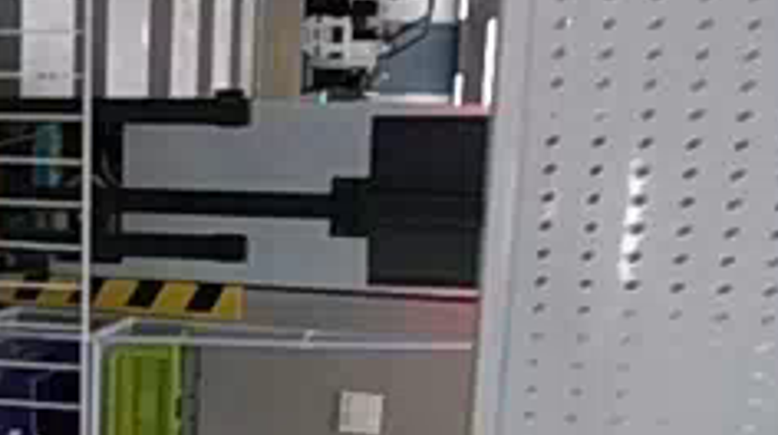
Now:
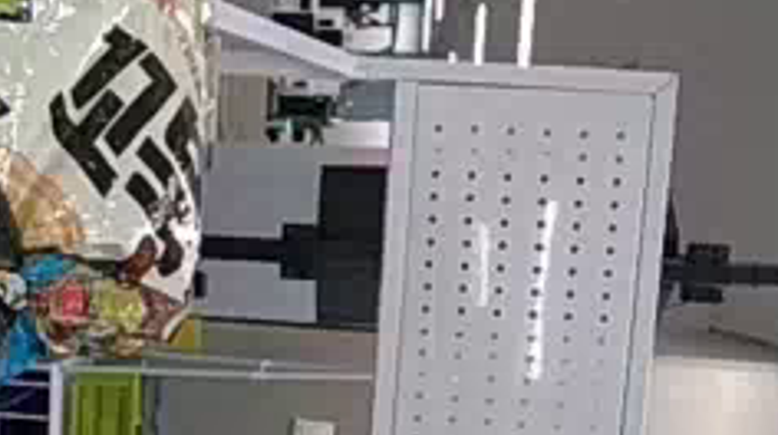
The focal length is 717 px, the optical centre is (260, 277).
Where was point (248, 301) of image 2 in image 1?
[293, 264]
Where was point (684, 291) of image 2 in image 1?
out of view
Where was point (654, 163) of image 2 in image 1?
out of view
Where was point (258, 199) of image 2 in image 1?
[303, 156]
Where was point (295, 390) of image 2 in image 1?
[341, 361]
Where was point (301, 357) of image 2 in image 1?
[348, 326]
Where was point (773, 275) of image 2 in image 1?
out of view
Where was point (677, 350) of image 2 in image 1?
hidden
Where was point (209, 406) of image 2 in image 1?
[251, 379]
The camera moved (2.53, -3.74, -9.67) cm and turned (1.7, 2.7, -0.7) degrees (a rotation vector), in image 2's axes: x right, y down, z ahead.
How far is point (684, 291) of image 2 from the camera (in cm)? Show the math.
Match in image 1: out of view, so can't triangulate
Estimated depth ≈ 134.7 cm
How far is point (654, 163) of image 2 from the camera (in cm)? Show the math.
Match in image 1: out of view, so can't triangulate
Estimated depth ≈ 48.8 cm
